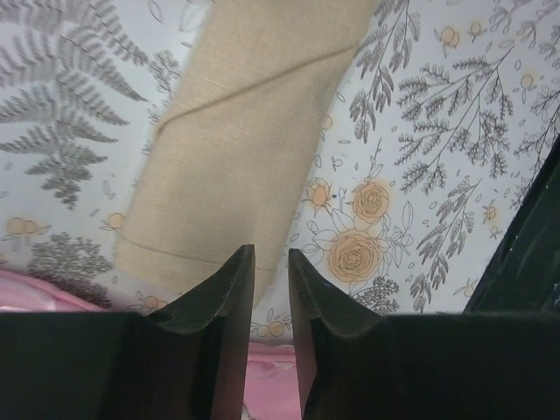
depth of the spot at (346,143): 230mm
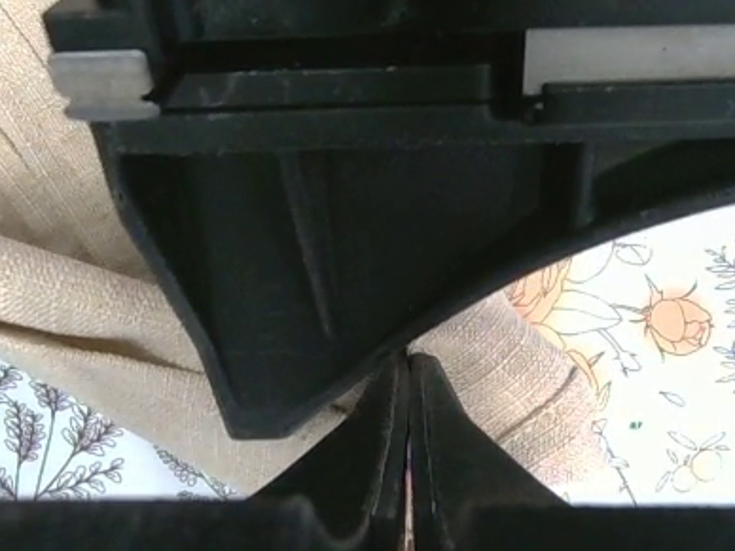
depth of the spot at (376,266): 115mm
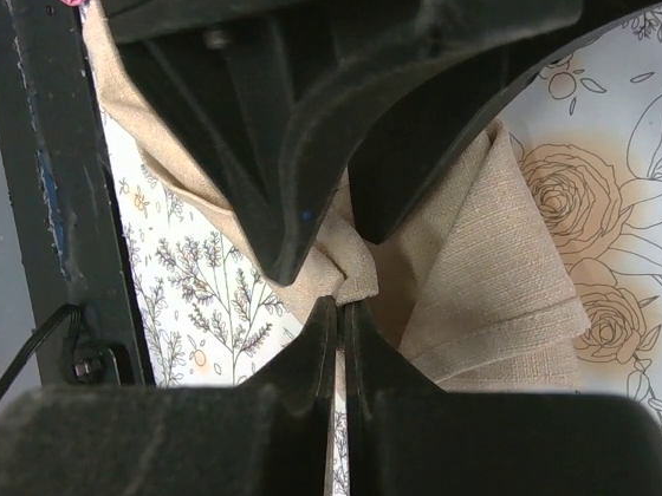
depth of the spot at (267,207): 114mm
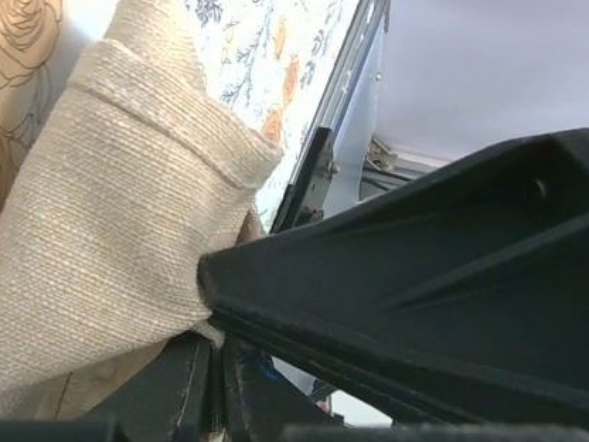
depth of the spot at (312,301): 108mm
